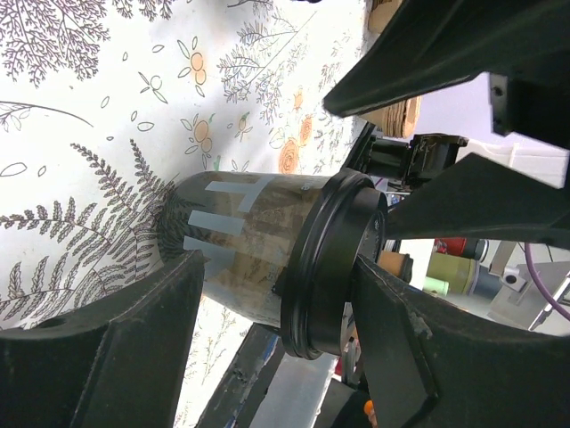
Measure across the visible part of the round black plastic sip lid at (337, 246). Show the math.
Physical size: about 8.2 cm
Edge pixels: (295, 355), (365, 175)
Size in pixels = sqrt((365 - 295)^2 + (355 - 175)^2) = 193 px
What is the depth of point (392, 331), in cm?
9.2
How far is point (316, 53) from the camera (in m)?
0.32
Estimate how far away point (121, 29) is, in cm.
14.1
